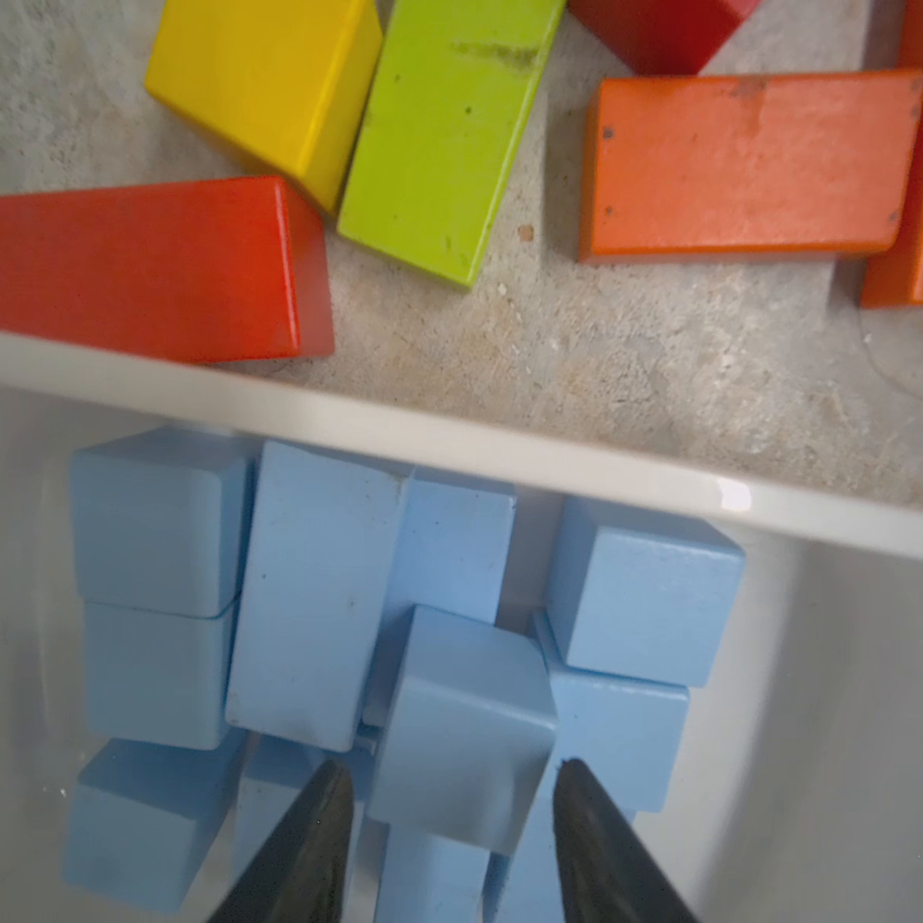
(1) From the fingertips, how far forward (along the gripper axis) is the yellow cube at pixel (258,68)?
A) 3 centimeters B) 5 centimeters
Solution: B
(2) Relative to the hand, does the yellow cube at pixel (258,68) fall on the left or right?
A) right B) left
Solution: B
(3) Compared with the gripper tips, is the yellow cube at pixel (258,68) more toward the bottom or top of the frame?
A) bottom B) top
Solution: B
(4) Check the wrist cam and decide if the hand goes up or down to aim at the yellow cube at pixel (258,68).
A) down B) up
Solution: B
